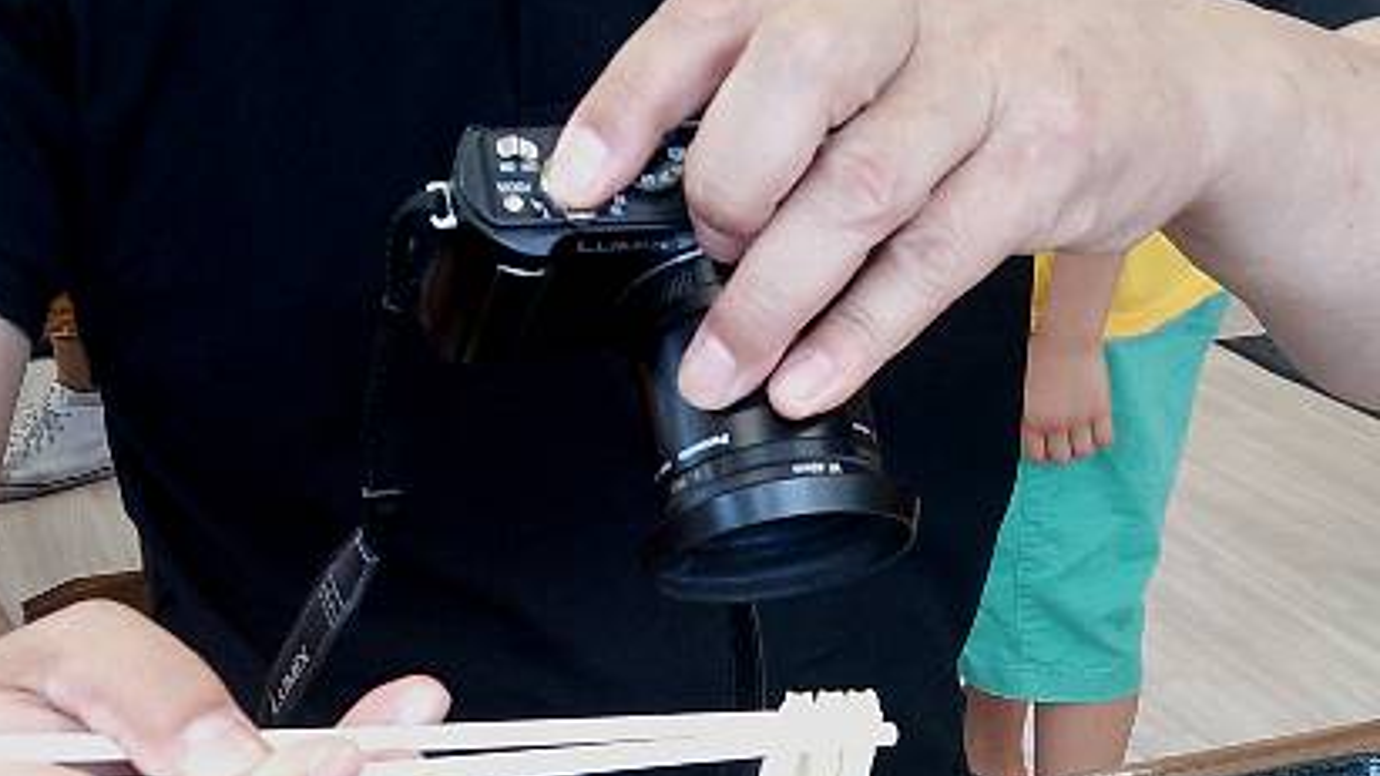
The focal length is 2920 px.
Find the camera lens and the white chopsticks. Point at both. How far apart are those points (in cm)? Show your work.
Camera lens: pixel (753, 471), depth ≈ 59.7 cm
White chopsticks: pixel (381, 740), depth ≈ 55.8 cm
Difference across the image ≈ 9.2 cm
Depth difference = 59.7 - 55.8 = 3.9 cm
Distance = √(difference across the image² + depth difference²) = √(9.2² + 3.9²) = 10.0 cm
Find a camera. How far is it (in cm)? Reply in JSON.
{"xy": [653, 310], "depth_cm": 62.9}
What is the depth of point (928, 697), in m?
0.931
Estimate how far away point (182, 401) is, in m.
0.849
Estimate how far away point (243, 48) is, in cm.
79.9
